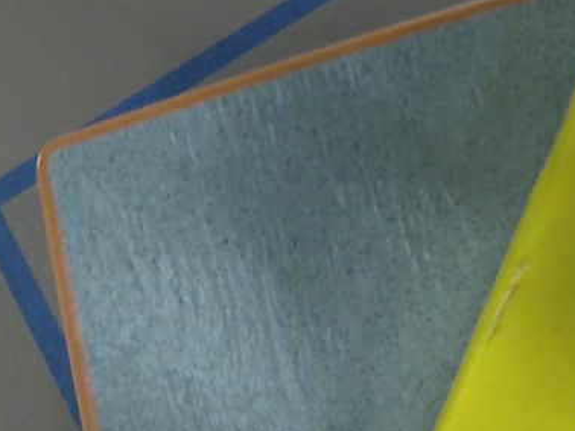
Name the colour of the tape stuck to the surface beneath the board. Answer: Blue
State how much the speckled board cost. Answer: I can't tell what the board cost from a photo.
Let me know the depth of the spot at 569,332. Give it in centimeters. Answer: 18.1 cm
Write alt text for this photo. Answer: A scratched, speckled panel with a contrasting rim lies over strips of tape, with a bright smooth object at the right edge.
What's the range from the camera to the spot at 250,332 in centimeters? Answer: 20.6 cm
What distance separates the spot at 455,105 from the camera in centimeters? Answer: 20.9 cm
